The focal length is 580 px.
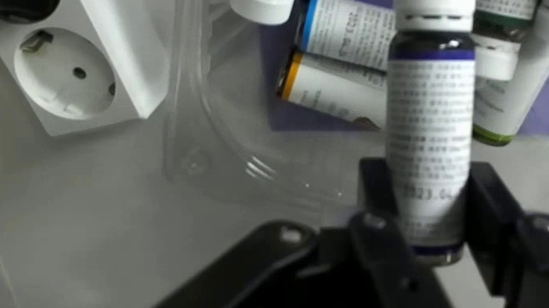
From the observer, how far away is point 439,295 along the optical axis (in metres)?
0.094

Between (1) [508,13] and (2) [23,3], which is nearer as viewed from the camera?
(1) [508,13]

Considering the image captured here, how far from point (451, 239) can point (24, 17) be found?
169 mm

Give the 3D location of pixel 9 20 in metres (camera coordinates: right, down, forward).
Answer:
(-0.097, -0.050, 0.223)

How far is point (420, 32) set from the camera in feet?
0.488

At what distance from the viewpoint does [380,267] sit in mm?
103

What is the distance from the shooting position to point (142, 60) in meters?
0.247

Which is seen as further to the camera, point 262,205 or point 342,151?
point 262,205

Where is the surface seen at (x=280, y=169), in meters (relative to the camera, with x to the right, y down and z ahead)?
(0.003, 0.008, 0.292)

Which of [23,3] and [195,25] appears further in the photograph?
[195,25]

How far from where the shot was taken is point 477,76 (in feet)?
0.663

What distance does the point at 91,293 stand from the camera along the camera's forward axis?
37.0cm

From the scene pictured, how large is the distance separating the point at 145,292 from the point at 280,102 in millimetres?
162

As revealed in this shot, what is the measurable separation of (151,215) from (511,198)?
0.224 meters

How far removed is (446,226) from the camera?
0.156m

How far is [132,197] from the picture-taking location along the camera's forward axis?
1.045 feet

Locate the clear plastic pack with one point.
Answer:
[209,92]

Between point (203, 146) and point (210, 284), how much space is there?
189 millimetres
